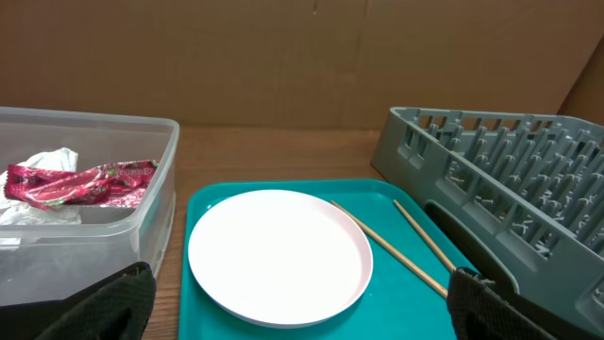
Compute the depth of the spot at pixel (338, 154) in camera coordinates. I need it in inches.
About 22.5 inches from the camera.
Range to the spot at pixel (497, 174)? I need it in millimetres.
It's 500 millimetres away.
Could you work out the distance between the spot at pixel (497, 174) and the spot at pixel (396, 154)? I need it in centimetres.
Estimated: 17.3 centimetres.
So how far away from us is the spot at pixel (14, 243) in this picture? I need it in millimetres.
Maybe 181 millimetres.
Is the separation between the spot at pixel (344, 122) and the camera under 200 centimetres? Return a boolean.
True
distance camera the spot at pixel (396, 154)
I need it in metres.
It's about 0.491 metres away.
